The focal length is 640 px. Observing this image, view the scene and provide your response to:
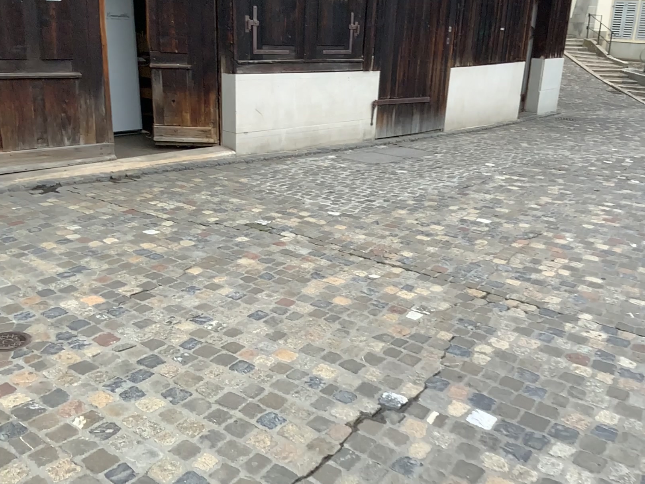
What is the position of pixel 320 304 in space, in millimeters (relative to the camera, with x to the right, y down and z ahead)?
(-11, 319, 3266)

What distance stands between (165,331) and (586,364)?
6.13ft

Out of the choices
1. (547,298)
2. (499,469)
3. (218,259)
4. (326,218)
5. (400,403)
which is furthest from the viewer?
(326,218)

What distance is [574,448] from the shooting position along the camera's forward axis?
87.6 inches

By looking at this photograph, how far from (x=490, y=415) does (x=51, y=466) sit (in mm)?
1526

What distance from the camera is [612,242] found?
447 cm

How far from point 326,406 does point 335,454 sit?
0.90 feet

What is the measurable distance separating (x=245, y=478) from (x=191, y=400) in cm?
48

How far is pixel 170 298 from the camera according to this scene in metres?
3.25

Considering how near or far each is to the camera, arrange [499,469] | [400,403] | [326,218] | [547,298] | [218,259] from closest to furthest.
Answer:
1. [499,469]
2. [400,403]
3. [547,298]
4. [218,259]
5. [326,218]

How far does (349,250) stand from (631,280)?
169cm

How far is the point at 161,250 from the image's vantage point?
12.7 ft

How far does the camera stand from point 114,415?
2.30m

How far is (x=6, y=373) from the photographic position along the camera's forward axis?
2512 millimetres

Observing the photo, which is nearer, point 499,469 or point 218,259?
point 499,469

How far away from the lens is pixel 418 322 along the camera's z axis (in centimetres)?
311

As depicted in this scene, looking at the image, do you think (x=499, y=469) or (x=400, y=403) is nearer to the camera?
(x=499, y=469)

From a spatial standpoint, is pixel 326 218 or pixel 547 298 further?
pixel 326 218

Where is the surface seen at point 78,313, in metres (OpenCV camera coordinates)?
(-1.15, 0.34, 3.04)

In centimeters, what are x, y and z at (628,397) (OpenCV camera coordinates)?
(122, 62, 253)

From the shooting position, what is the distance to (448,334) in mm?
3003

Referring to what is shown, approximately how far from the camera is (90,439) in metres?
2.17

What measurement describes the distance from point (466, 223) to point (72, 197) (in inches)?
117
